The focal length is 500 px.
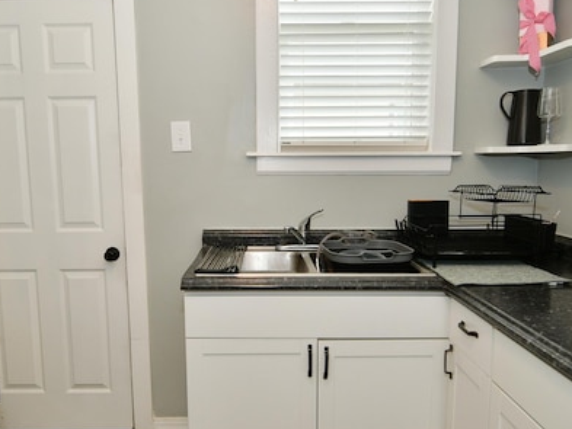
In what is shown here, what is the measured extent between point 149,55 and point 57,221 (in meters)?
0.87

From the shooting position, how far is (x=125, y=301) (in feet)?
7.65

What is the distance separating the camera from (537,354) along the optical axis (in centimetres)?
113

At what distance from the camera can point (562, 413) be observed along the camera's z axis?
1064 millimetres

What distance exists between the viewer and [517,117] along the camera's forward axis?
2.18m

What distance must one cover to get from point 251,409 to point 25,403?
4.41 ft

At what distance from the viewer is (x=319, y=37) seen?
2264mm

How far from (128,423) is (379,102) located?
195 centimetres

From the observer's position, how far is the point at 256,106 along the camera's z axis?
7.40ft

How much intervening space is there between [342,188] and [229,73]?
2.37 feet

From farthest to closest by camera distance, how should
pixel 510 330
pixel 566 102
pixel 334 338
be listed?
pixel 566 102 → pixel 334 338 → pixel 510 330

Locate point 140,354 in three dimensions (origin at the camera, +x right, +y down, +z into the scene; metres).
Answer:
(-0.70, 0.67, 2.33)

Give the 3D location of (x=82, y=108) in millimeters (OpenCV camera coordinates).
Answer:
(-927, -480, 2252)

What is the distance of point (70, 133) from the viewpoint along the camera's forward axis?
2.26 meters

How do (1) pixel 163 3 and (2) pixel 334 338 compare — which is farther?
(1) pixel 163 3

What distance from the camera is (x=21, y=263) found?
2306mm

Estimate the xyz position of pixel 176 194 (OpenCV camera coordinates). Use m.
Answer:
(-0.51, -0.09, 2.29)

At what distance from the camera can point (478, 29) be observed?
2284 millimetres

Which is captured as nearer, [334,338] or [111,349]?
[334,338]

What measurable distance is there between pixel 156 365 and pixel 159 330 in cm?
18

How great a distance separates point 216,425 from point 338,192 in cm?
114

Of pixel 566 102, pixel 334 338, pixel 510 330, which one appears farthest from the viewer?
pixel 566 102

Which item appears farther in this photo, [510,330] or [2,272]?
[2,272]
